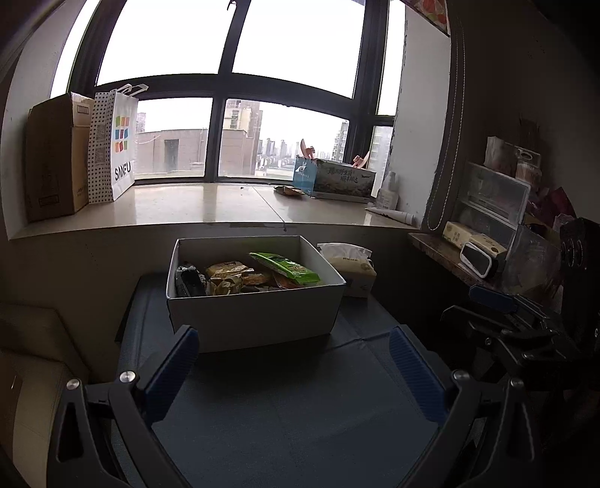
The blue tissue box near (334, 176) and the white SANFU bag near (116, 146) differ in depth, and the closer of them is the white SANFU bag.
The dark blue mat near (285, 405) and the green packet near (287, 267) differ in depth, and the closer of them is the dark blue mat.
The white cardboard box near (255, 315) and the surface at (104, 214) differ in depth, and the closer of them is the white cardboard box near (255, 315).
The surface at (407, 192) and the surface at (234, 160) differ in depth, and the closer of them is the surface at (407, 192).
The surface at (380, 87) and the surface at (359, 306) differ in depth, and the closer of them is the surface at (359, 306).
The surface at (204, 238) and the surface at (321, 113) differ in depth, and the closer of them is the surface at (204, 238).
From the surface at (204, 238) to the dark blue mat near (285, 405) it is 35.8 cm.
